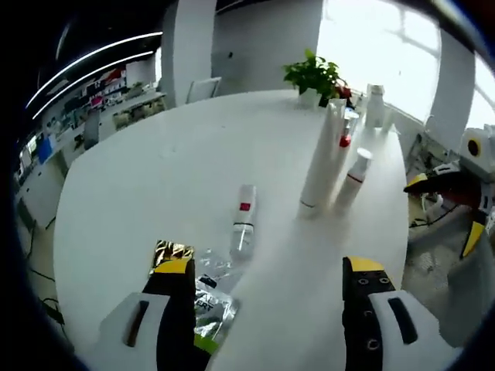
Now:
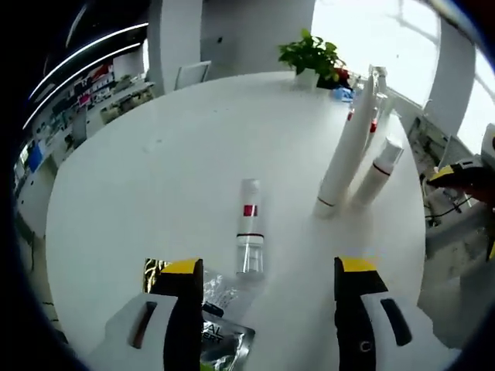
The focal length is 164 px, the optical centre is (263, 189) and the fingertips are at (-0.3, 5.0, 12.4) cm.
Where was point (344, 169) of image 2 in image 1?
[318, 176]
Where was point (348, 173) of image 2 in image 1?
[322, 180]
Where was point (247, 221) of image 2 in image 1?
[243, 214]
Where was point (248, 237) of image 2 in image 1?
[244, 225]
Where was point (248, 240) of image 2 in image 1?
[244, 227]
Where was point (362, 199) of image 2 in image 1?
[341, 203]
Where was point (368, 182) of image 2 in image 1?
[344, 188]
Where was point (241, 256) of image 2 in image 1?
[237, 238]
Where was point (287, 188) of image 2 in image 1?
[278, 194]
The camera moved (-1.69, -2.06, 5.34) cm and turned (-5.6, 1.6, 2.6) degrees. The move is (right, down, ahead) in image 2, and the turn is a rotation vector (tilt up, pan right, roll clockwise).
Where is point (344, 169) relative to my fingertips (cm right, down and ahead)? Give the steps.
Match in image 1: (318, 176)
Lens distortion: too large to triangulate
Depth by eye: about 14.4 cm
Right of the camera: about 7.8 cm
Down from the camera: about -1.9 cm
Offset = (right, down, depth) - fingertips = (7.8, -1.9, 14.4) - (-0.3, 5.0, 12.4) = (8.1, -6.9, 2.0) cm
Between the fingers? no
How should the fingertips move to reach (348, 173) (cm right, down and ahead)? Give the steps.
Match in image 1: (322, 180)
Lens distortion: too large to triangulate
Depth by eye: about 14.7 cm
Right of the camera: about 8.4 cm
Down from the camera: about -1.6 cm
Offset = (right, down, depth) - fingertips = (8.4, -1.6, 14.7) - (-0.3, 5.0, 12.4) = (8.7, -6.6, 2.3) cm
Between the fingers? no
